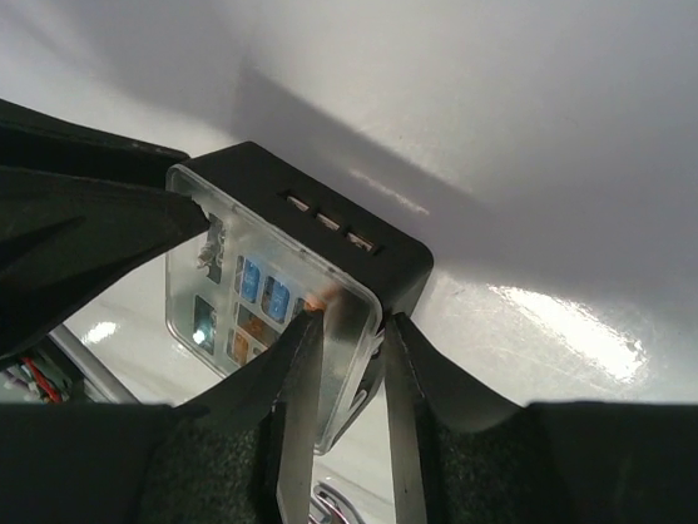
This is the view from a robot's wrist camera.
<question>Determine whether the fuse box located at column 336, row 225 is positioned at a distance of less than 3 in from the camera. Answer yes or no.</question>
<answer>no</answer>
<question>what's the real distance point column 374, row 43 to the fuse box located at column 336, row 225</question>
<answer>approximately 2.1 in</answer>
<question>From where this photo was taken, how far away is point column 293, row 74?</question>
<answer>approximately 6.3 in</answer>
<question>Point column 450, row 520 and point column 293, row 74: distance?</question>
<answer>approximately 5.5 in</answer>
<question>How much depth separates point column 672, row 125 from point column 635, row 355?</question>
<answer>approximately 1.0 in</answer>
